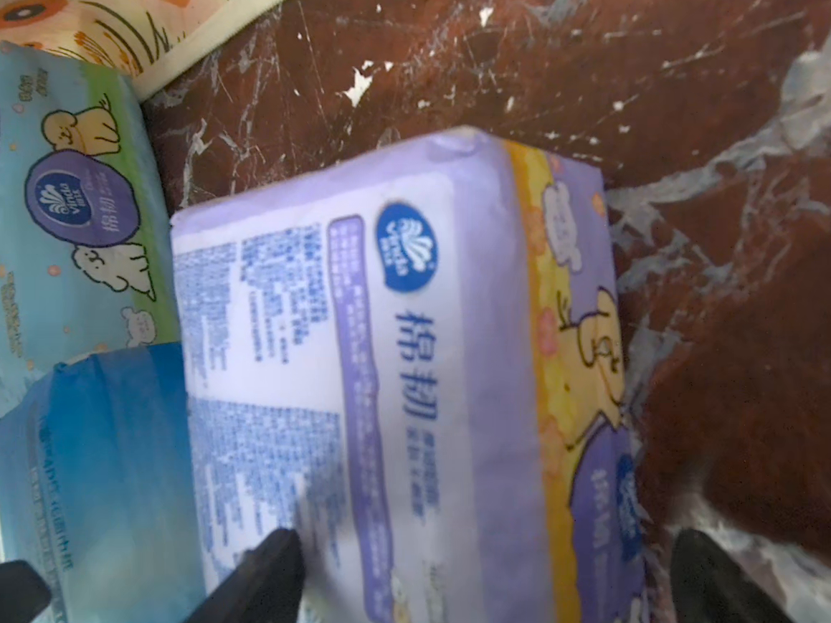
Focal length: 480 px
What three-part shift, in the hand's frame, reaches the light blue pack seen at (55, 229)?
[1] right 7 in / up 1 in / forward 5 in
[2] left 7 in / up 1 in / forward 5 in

2

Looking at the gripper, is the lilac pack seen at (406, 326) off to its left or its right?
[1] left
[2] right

1

